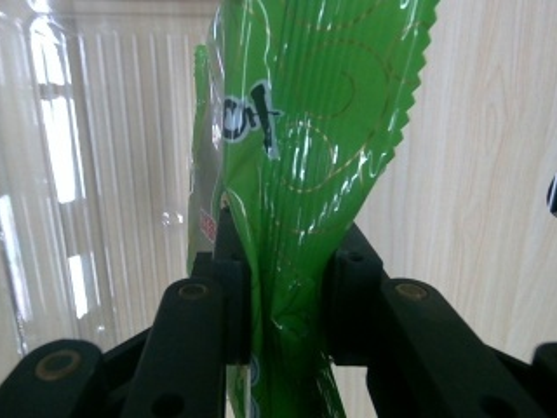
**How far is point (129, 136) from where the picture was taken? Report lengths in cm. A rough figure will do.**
23 cm

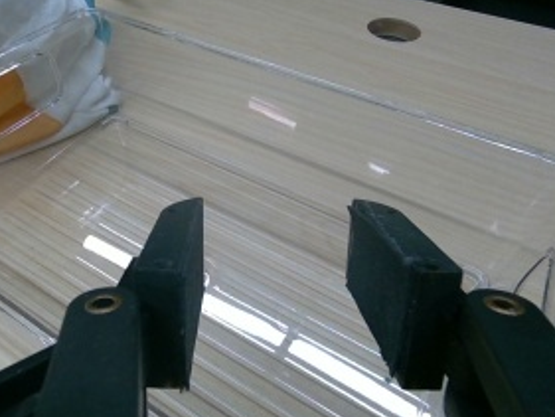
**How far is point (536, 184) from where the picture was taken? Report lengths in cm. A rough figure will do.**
28 cm

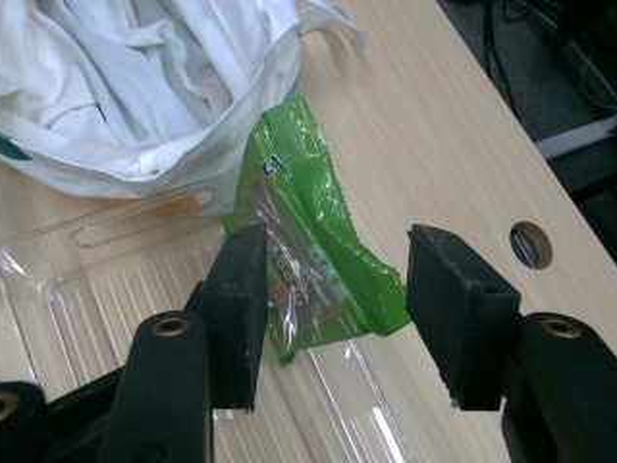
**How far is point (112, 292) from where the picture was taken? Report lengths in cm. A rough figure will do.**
28 cm

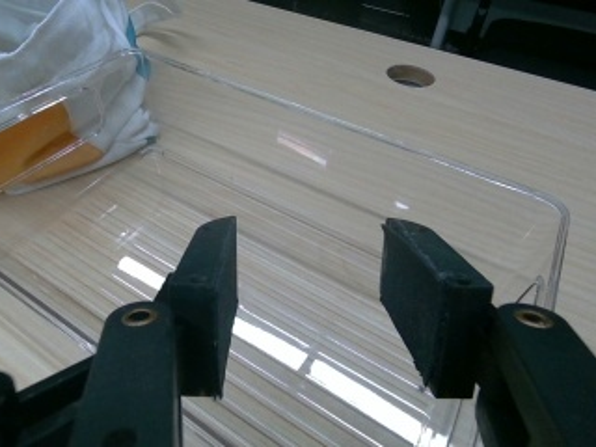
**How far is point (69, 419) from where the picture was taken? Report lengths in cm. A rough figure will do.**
6 cm

